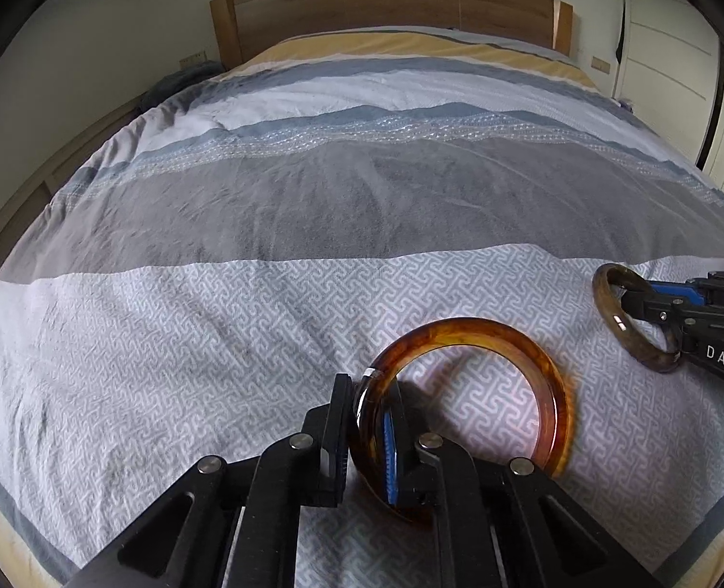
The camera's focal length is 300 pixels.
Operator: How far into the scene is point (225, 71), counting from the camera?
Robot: 1.071 metres
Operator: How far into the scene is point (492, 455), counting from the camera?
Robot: 0.083 metres
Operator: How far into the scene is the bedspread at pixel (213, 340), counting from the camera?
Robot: 0.117 metres
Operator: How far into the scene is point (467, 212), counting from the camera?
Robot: 0.162 metres
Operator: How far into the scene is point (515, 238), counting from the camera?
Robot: 0.145 metres
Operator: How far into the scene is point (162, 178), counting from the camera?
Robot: 0.243 metres
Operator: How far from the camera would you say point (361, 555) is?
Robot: 0.065 metres
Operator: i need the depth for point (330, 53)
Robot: 0.781 metres
